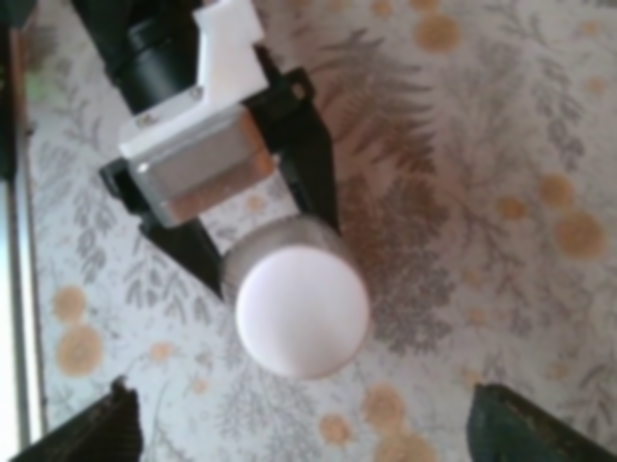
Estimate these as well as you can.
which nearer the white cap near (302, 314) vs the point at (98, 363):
white cap near (302, 314)
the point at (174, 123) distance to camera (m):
0.15
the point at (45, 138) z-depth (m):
0.44
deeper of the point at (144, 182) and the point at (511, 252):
point at (511, 252)
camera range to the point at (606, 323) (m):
0.36
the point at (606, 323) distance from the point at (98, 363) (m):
0.39
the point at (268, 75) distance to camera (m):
0.16
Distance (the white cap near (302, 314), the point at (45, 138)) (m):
0.40
